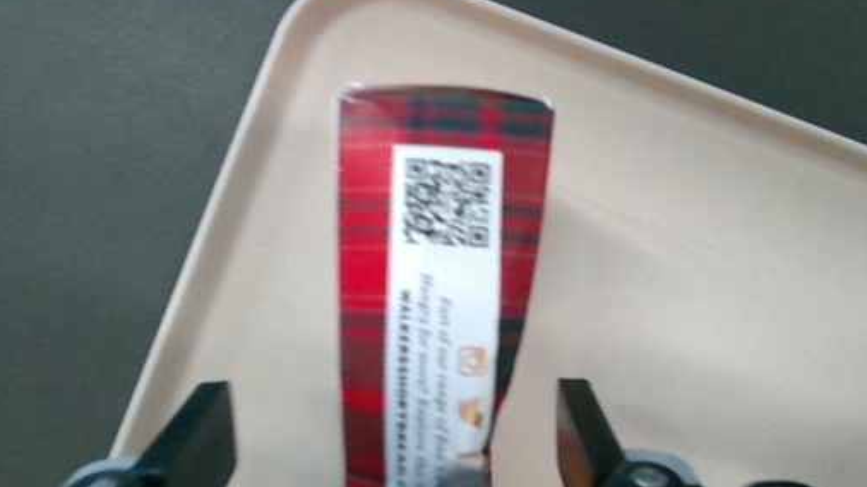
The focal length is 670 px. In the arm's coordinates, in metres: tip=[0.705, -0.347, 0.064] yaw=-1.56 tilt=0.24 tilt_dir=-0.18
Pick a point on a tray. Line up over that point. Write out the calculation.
Tray: pixel (759, 283)
Spot straight below the gripper: (389, 393)
Gap right in the image ≈ 0.124 m
Gap up in the image ≈ 0.021 m
Image right, in the arm's axes = (cos(yaw), sin(yaw)) = (cos(-1.56), sin(-1.56)) = (0.011, -1.000)
Image up, in the arm's axes = (-sin(yaw), cos(yaw)) = (1.000, 0.011)
Move = gap right × image right + gap up × image up = 0.124 × (0.011, -1.000) + 0.021 × (1.000, 0.011) = (0.022, -0.124) m
Target = tip + move = (0.705, -0.347) + (0.022, -0.124) = (0.727, -0.471) m
Distance to move = √(0.022² + (-0.124)²) = 0.126 m
Lined up already (within 0.02 m)? 0.126 ≥ 0.02, so no
